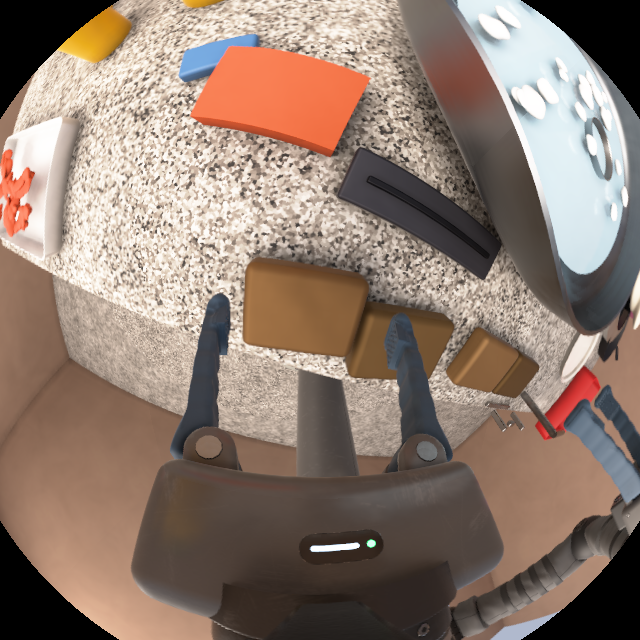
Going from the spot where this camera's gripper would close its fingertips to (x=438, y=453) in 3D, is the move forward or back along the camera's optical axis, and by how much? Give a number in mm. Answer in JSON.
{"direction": "back", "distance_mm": 110}

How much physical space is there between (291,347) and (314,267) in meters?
0.09

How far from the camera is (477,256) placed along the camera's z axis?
8.97 inches

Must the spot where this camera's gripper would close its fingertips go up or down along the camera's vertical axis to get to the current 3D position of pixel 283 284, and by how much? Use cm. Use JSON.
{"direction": "up", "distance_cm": 3.5}

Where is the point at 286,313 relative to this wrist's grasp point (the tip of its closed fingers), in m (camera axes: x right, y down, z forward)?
(-0.028, -0.007, 0.057)

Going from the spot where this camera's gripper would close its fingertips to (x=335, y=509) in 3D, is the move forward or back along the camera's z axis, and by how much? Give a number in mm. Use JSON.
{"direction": "back", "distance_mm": 136}

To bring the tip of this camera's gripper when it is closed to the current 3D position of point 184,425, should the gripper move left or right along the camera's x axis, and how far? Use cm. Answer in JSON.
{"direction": "left", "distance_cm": 4.2}

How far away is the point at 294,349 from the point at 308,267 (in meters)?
0.09

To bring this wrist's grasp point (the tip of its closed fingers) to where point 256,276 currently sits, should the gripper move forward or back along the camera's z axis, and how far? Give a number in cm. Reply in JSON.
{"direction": "forward", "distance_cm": 3.6}

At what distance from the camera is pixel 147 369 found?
1.19 metres

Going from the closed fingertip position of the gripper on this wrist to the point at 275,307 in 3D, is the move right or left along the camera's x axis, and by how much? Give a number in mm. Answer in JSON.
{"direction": "left", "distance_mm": 39}

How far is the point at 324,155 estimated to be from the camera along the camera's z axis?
0.635 ft

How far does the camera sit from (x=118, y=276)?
0.23m

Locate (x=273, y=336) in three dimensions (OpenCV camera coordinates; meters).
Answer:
(-0.051, 0.018, 0.246)

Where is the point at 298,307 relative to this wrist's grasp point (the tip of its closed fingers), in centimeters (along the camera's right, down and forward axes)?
(-1.5, -1.3, 5.5)

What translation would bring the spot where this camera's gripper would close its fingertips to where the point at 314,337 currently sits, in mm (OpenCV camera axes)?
(1, 19, 73)

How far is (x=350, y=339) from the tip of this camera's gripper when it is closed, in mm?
91

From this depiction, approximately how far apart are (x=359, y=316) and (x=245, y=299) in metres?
0.12

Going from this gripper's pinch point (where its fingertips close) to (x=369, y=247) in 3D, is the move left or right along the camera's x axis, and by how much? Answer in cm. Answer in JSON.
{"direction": "right", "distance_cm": 6.3}

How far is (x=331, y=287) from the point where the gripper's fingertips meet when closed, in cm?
5.9
